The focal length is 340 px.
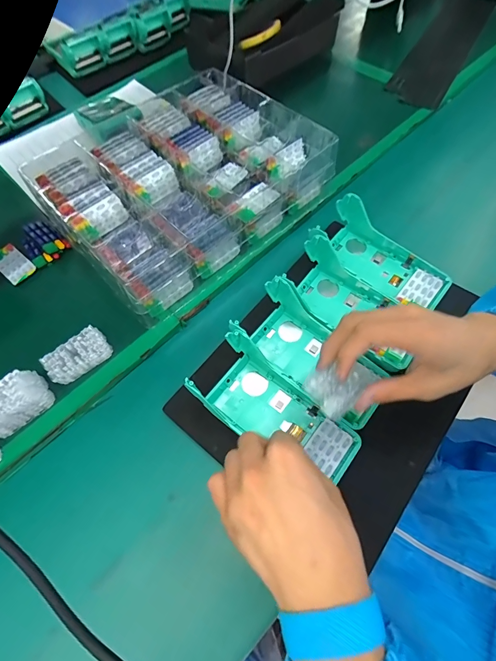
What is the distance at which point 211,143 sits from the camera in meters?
0.467

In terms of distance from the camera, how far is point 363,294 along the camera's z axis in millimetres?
415

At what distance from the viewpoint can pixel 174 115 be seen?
49.4 cm

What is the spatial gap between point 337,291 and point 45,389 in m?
0.356

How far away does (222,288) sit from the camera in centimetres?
43.9

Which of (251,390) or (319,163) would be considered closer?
(251,390)

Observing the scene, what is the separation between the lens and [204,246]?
16.66 inches

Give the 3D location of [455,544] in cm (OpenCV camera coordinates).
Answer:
(19.5, 20.0, 31.4)

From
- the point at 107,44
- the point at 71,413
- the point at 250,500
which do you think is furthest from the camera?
the point at 107,44

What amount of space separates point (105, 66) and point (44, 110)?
0.186 meters

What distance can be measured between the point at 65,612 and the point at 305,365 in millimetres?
281

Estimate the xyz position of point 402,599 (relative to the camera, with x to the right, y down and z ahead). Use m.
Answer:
(0.141, 0.245, 0.306)

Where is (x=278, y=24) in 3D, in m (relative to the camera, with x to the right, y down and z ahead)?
(0.057, -0.571, 0.625)

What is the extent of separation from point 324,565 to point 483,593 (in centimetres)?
17.9

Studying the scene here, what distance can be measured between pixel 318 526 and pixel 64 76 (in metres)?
0.924

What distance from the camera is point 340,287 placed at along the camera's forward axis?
426 millimetres

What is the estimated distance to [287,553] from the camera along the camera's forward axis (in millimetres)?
203

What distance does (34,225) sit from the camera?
46.4 cm

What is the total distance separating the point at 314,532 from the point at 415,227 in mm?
907

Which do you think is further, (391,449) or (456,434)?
(456,434)

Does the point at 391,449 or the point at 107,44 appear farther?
the point at 107,44

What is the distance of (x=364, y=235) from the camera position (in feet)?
1.495

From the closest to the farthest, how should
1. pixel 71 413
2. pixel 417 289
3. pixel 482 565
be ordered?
1. pixel 482 565
2. pixel 71 413
3. pixel 417 289
